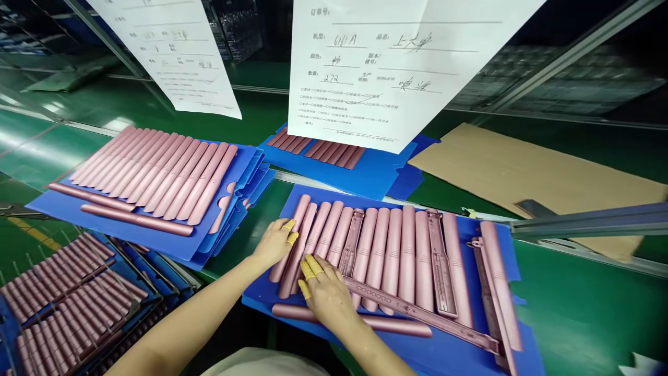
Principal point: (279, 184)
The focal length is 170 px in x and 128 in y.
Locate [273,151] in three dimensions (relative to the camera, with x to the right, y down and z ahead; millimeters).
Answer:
(-22, -169, 632)

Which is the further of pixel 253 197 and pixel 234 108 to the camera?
pixel 253 197

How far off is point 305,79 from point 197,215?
36.8cm

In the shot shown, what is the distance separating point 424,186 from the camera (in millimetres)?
502

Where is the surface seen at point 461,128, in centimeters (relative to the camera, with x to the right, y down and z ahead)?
(67.4, -27.3, 60.9)

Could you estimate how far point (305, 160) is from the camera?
1.948ft

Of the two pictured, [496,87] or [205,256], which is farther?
[496,87]

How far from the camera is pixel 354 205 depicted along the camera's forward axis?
0.429m

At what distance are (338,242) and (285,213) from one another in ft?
0.507

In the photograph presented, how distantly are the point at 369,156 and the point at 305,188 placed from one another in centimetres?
29.4

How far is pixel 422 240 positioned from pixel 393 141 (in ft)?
1.136

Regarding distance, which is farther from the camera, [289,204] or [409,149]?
[409,149]

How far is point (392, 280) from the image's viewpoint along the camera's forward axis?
0.339 meters

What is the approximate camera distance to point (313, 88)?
17.3 centimetres

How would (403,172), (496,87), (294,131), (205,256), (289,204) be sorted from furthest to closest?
(496,87), (403,172), (289,204), (205,256), (294,131)

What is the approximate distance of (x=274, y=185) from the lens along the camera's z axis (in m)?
0.574

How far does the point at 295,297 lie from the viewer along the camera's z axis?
0.338 metres

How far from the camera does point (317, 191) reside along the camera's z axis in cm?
47.2

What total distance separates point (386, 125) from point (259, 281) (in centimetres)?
45.1

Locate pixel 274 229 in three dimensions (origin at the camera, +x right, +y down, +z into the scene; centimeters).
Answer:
(-1.1, 13.1, 36.2)

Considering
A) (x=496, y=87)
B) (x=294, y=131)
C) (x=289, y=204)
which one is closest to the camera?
(x=294, y=131)

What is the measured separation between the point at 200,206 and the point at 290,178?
0.301 metres

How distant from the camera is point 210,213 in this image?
368mm
